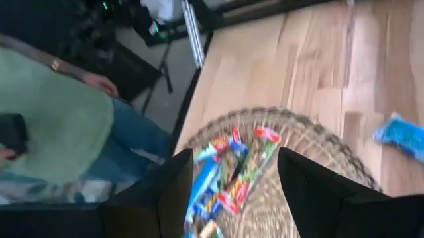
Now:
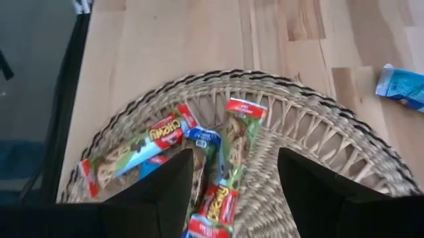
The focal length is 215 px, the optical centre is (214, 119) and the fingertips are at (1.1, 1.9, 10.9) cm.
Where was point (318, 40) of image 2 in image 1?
[341, 89]
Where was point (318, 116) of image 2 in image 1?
[321, 148]
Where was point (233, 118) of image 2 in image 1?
[256, 140]
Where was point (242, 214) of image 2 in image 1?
[253, 201]
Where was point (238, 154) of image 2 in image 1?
[252, 162]
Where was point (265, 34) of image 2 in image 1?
[301, 82]
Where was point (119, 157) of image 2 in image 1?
[196, 152]
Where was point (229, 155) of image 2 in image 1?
[248, 161]
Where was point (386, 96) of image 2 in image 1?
[382, 140]
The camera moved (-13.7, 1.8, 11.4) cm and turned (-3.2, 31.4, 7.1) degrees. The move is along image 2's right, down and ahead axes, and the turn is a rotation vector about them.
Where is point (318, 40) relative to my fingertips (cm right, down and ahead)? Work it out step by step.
In image 1: (341, 89)
Lens distortion: small
With the camera's turn undone = (341, 89) rotated by (3.2, -31.4, -7.1) degrees = (207, 75)
Disparity in x = 207 - 318 = -111 px
Pixels from centre = 207 - 214 = -7 px
Depth = (focal length * move right - pixels from centre * move ahead) / disparity = (215 * (-13.7) - (-7) * 11.4) / (-111) = (-2945.5 - (-79.8)) / (-111) = -2865.7 / (-111) = 25.8 cm
Right of the camera: about 12.7 cm
Down from the camera: about -9.6 cm
From the fingertips = (right, down, depth) - fingertips = (12.7, -9.6, 25.8) - (1.1, 1.9, 10.9) = (11.6, -11.5, 14.9) cm
If I closed now, would that point be between the fingertips? no
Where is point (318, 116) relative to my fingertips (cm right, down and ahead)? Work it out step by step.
In image 1: (321, 148)
Lens distortion: small
With the camera's turn undone = (321, 148) rotated by (3.2, -31.4, -7.1) degrees = (197, 128)
Disparity in x = 197 - 318 = -121 px
Pixels from centre = 197 - 214 = -17 px
Depth = (focal length * move right - pixels from centre * move ahead) / disparity = (215 * (-13.7) - (-17) * 11.4) / (-121) = (-2945.5 - (-193.8)) / (-121) = -2751.7 / (-121) = 22.7 cm
Right of the camera = (x - centre x) * depth / focal length = (318 - 214) * 22.7 / 215 = 11.0 cm
Down from the camera = (y - centre y) * depth / focal length = (116 - 119) * 22.7 / 215 = -0.3 cm
From the fingertips = (right, down, depth) - fingertips = (11.0, -0.3, 22.7) - (1.1, 1.9, 10.9) = (9.9, -2.2, 11.8) cm
If I closed now, would that point be between the fingertips? no
